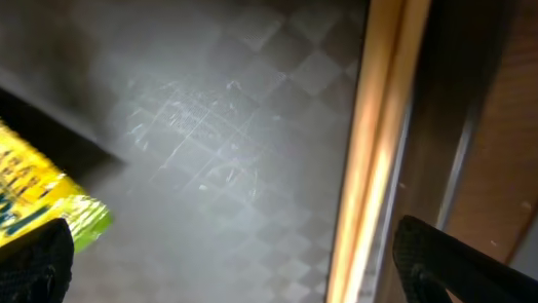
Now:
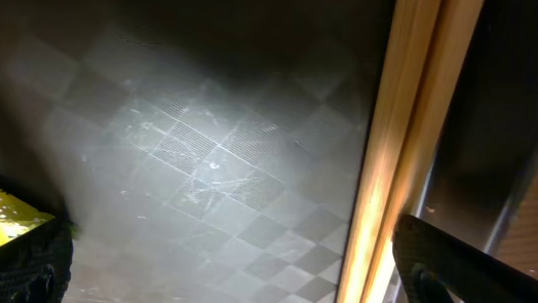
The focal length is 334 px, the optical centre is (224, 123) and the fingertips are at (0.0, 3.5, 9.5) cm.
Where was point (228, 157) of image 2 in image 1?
[245, 142]
